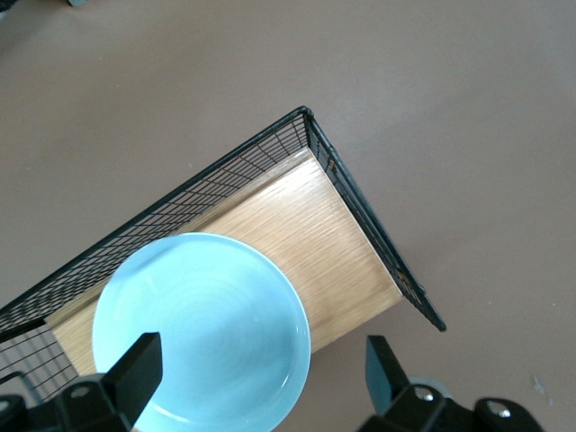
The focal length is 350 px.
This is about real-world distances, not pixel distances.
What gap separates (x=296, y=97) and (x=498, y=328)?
394 millimetres

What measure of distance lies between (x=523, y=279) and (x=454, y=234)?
0.339 feet

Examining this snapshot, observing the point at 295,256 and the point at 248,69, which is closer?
the point at 295,256

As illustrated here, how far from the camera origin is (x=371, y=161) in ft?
1.464

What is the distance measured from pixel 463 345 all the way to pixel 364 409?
15.6 cm

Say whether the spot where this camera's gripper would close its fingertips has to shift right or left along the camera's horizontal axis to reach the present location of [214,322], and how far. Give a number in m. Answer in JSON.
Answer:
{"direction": "left", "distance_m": 0.052}

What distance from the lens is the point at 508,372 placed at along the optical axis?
442 mm

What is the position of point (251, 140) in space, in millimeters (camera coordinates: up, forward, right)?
(45, 206, -23)

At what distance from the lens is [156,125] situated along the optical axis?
46.6 centimetres

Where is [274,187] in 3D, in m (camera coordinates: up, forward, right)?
(0.025, 0.298, -0.013)

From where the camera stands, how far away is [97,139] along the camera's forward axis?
47.3 centimetres

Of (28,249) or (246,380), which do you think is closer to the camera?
(246,380)

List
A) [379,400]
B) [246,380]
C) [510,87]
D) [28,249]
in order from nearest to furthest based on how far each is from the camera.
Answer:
1. [379,400]
2. [246,380]
3. [510,87]
4. [28,249]

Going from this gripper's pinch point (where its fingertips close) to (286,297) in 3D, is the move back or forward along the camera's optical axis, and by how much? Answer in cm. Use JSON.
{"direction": "forward", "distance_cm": 11.8}

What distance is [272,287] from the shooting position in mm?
283

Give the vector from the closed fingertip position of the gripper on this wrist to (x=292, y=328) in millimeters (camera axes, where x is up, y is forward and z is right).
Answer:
(-30, 119, 13)

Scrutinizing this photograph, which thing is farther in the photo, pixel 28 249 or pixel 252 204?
pixel 28 249

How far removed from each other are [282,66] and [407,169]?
0.209 m

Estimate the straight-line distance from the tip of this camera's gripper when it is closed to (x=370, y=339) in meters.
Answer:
0.050

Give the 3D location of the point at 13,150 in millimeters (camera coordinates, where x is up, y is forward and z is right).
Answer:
(93, 484, -389)

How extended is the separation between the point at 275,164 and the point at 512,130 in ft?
1.065

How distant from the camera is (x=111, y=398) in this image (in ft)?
0.362

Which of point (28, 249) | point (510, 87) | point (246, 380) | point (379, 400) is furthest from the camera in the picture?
point (28, 249)

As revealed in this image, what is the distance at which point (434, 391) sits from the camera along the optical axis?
105 mm

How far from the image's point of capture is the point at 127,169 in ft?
1.547

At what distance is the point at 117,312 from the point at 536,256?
47.8 cm

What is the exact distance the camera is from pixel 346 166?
0.449 m
